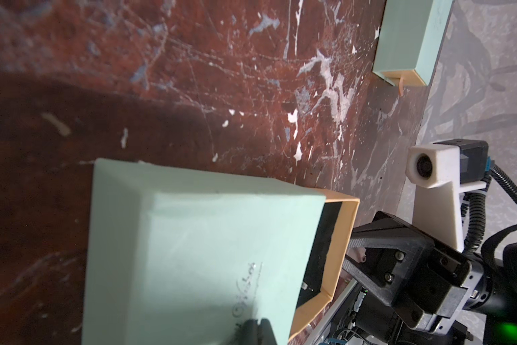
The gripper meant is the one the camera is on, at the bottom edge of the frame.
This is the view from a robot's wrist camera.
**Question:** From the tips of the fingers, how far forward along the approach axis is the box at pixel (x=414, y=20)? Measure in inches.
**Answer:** 6.6

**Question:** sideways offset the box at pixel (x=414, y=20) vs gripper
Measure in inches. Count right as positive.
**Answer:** 5.1

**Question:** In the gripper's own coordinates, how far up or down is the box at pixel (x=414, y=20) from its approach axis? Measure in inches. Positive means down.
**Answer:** -5.1

